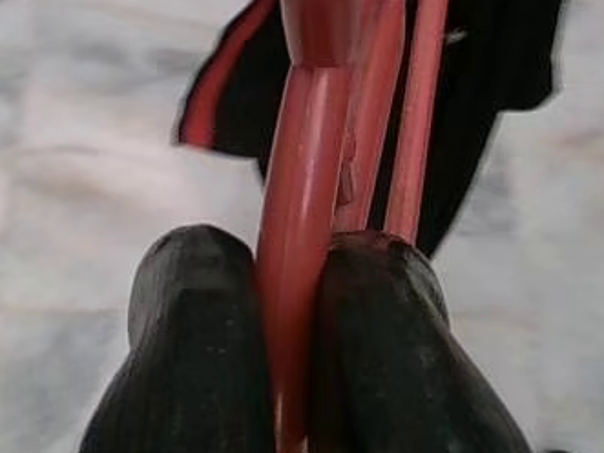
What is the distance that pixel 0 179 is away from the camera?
2.761 ft

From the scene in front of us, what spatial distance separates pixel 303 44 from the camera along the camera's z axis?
80 mm

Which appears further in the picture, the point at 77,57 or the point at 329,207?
the point at 77,57

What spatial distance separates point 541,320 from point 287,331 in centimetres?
82.7

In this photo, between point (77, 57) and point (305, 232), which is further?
point (77, 57)

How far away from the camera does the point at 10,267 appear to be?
80.3cm

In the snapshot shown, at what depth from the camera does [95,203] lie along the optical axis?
845mm

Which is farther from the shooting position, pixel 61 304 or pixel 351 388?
pixel 61 304

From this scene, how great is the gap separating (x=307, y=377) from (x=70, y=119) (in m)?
0.865

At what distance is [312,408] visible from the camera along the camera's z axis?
76 millimetres

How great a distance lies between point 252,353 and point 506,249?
86.1 cm

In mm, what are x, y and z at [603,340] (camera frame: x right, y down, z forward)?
(328, 125, 855)

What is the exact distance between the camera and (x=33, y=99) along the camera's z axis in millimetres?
888

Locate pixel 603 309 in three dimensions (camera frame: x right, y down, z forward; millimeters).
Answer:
(335, 93, 872)

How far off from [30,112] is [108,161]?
0.121m

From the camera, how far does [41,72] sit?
0.905 m

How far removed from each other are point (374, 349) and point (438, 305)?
13 mm

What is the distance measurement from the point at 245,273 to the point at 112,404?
2.0 centimetres

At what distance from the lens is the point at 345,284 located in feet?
0.253

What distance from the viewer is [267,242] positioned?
0.083 metres

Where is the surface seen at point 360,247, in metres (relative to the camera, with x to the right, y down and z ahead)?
(0.006, 0.002, 0.083)
